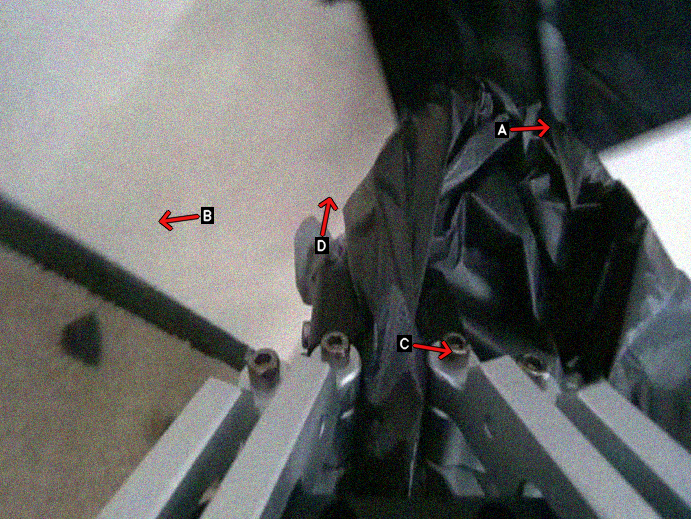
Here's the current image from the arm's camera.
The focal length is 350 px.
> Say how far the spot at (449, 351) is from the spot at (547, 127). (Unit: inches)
3.9 inches.
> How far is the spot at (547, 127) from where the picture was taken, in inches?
5.7 inches.
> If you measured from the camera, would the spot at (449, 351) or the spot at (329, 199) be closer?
The spot at (449, 351).
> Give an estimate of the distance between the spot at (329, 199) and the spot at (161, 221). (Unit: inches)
7.1 inches.
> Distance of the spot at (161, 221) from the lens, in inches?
14.7 inches.
